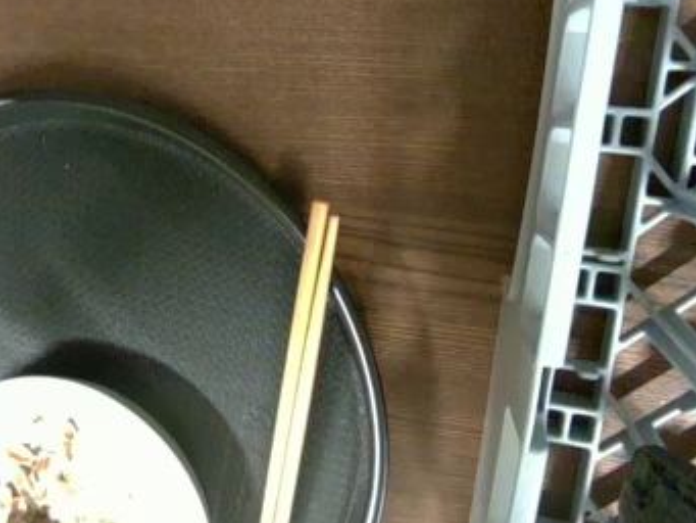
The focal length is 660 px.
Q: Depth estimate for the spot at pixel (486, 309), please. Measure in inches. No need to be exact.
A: 13
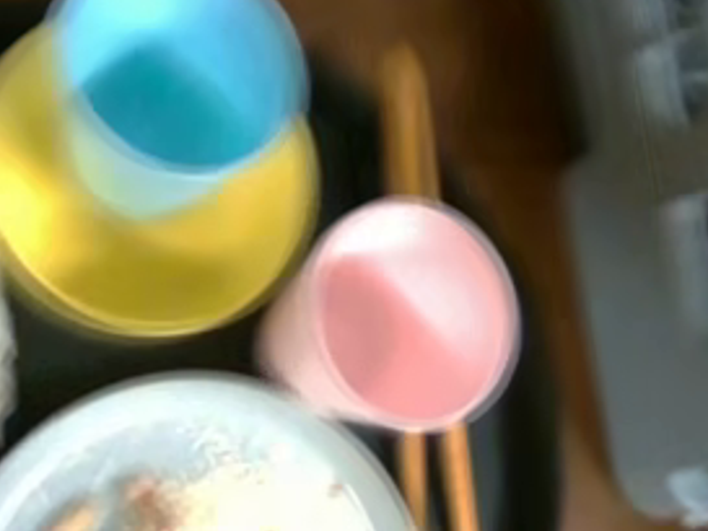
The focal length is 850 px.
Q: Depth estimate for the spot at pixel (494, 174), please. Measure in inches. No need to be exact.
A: 17
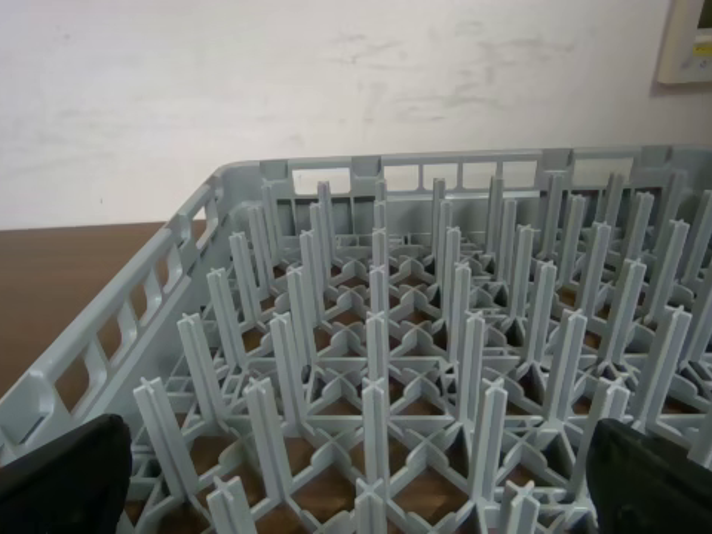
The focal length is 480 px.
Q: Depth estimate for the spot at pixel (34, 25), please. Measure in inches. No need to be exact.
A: 21
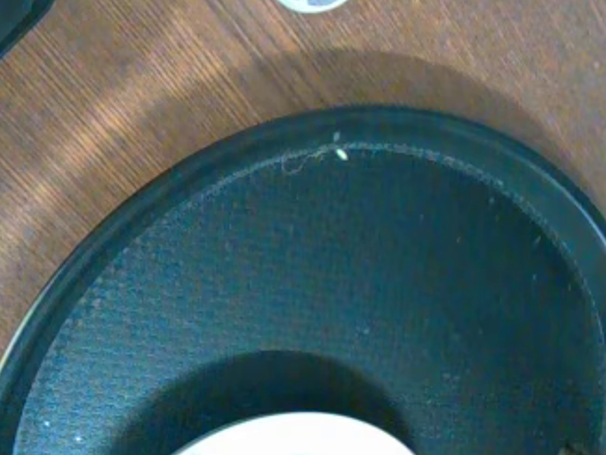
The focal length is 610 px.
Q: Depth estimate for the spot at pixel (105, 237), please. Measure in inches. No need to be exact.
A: 9
